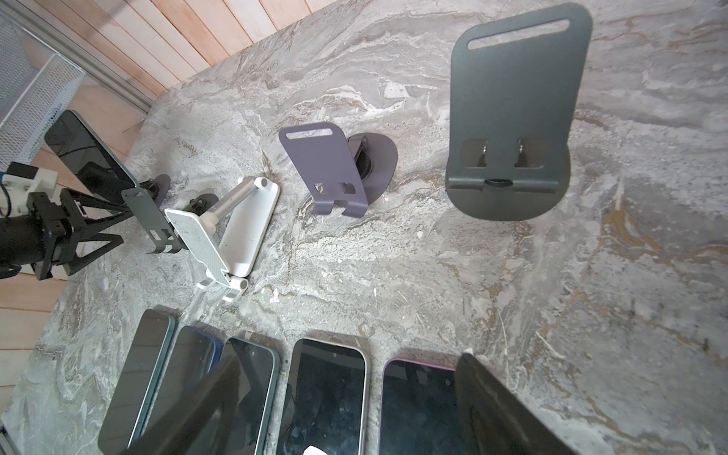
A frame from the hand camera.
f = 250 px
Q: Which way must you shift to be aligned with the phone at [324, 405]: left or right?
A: left
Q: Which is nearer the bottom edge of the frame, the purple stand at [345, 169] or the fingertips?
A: The fingertips.
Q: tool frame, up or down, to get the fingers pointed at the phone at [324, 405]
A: down
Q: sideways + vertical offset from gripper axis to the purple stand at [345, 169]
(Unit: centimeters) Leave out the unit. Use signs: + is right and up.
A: 0.2, 3.1
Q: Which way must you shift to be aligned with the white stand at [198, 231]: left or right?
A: left
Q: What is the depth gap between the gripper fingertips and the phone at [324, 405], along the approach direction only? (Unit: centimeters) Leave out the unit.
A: 5.1
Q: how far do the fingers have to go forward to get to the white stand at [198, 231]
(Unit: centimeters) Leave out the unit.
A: 15.1
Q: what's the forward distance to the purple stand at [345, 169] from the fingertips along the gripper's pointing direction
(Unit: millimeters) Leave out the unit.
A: 141
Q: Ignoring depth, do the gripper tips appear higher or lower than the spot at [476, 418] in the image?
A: Higher.
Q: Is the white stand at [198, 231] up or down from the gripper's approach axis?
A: down
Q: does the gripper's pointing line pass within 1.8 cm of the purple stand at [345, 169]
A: No.
